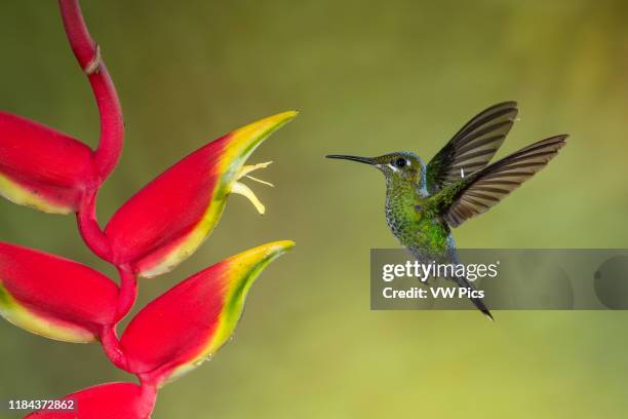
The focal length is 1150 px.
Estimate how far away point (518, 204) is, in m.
0.682
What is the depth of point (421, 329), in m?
0.676
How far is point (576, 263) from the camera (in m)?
0.680
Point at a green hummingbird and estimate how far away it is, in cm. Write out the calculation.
Position in the image: (456, 184)
Opposite edges: (392, 231), (564, 135)
Apparent size = √((564 − 392)² + (231 − 135)²) = 197 px
Physical size ≈ 10.4 cm
Depth = focal length × physical size ÷ apparent size = 1150 × 10.4 ÷ 197 = 60.7 cm
